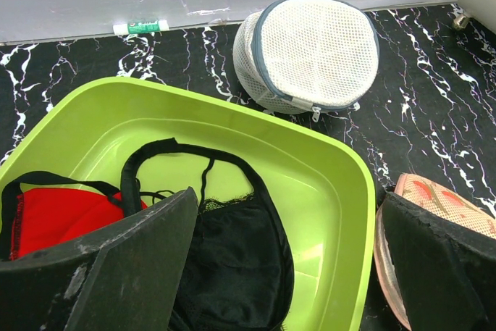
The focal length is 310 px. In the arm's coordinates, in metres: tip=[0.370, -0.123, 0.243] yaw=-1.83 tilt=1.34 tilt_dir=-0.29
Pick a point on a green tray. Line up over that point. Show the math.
Green tray: pixel (122, 113)
Going straight down, the gripper lands at: (264, 262)
Error right in the image ≈ -0.180 m
Error up in the image ≈ 0.169 m
Image right, in the arm's axes = (cos(yaw), sin(yaw)) = (cos(-1.83), sin(-1.83)) = (-0.256, -0.967)
Image up, in the arm's axes = (-sin(yaw), cos(yaw)) = (0.967, -0.256)
Move = error right * image right + error up * image up = -0.180 * (-0.256, -0.967) + 0.169 * (0.967, -0.256) = (0.210, 0.131) m
New position = tip + move = (0.370, -0.123) + (0.210, 0.131) = (0.580, 0.008) m
Distance to move = sqrt(0.210^2 + 0.131^2) = 0.248 m
Already lined up (within 0.02 m)? 0.248 >= 0.02, so no
